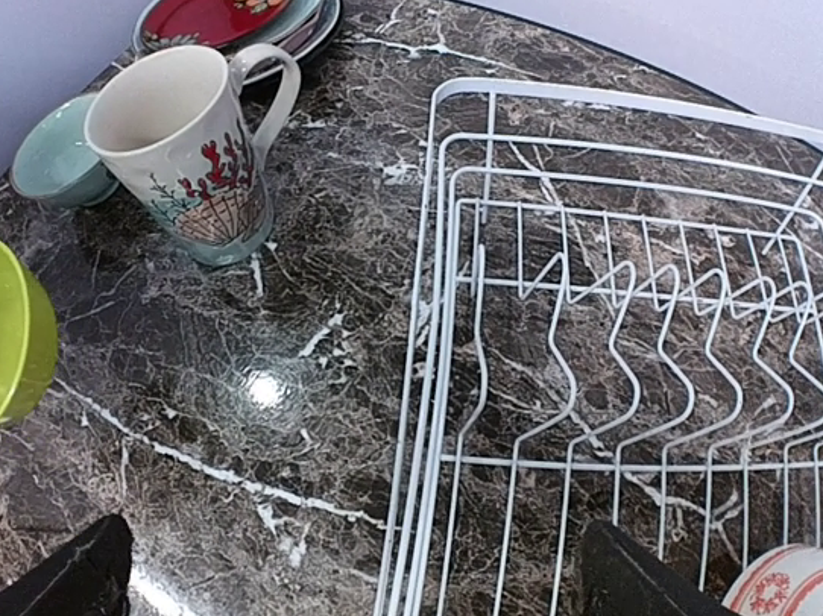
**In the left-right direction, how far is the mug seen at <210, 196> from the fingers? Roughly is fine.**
87 millimeters left

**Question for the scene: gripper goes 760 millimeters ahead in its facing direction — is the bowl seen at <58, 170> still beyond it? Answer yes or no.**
no

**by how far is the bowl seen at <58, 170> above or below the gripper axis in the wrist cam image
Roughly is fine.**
10 millimeters up

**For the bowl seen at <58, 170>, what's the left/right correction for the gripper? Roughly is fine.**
267 millimeters left

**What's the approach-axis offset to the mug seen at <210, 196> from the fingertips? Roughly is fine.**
233 millimeters

